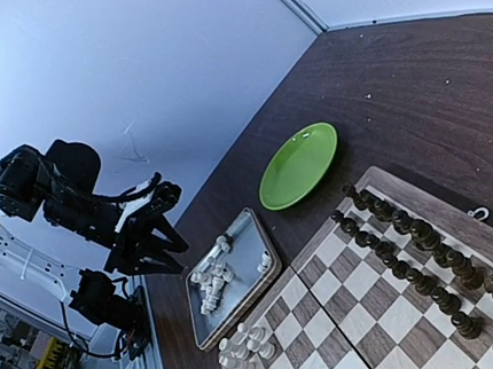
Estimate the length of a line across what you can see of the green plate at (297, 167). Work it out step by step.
Physical span ≈ 15.0 cm
Edge pixels: (266, 206), (331, 125)
Span in pixels = √((331 − 266)² + (206 − 125)²) = 104 px
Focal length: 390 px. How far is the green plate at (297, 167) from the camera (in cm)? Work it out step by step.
Distance = focal length × physical span / span in pixels = 390 × 15.0 / 104 = 56.2 cm
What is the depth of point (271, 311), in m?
0.41
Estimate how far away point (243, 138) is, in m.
0.83
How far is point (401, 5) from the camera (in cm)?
59.7
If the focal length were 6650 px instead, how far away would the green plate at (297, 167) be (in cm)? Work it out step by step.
Distance = focal length × physical span / span in pixels = 6650 × 15.0 / 104 = 959.1 cm
